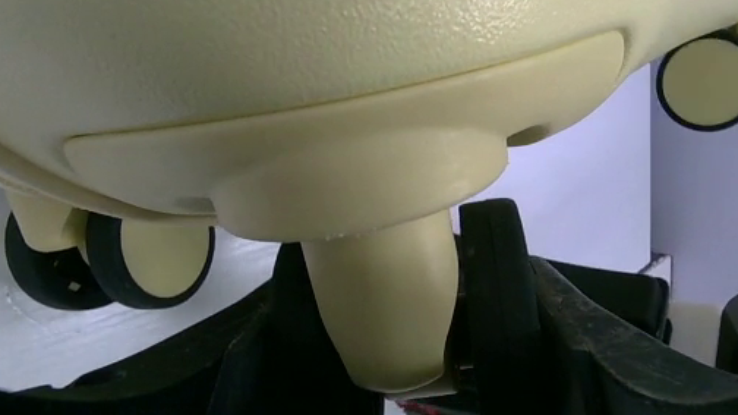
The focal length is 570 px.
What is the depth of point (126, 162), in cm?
7.8
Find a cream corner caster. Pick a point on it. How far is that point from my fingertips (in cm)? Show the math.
Where the fingertips would meet: at (422, 263), depth ≈ 14.9 cm
Cream corner caster: at (390, 310), depth ≈ 10.1 cm
Forward = object depth − fingertip depth = 10.1 − 14.9 = -4.8 cm
Right of the fingertips ≈ -0.4 cm
Down from the fingertips ≈ 0.3 cm
Straight-line distance = √(forward² + right² + down²) = √((-4.8)² + (-0.4)² + 0.3²) = 4.8 cm
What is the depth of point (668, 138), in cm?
76.4
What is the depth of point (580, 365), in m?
0.084
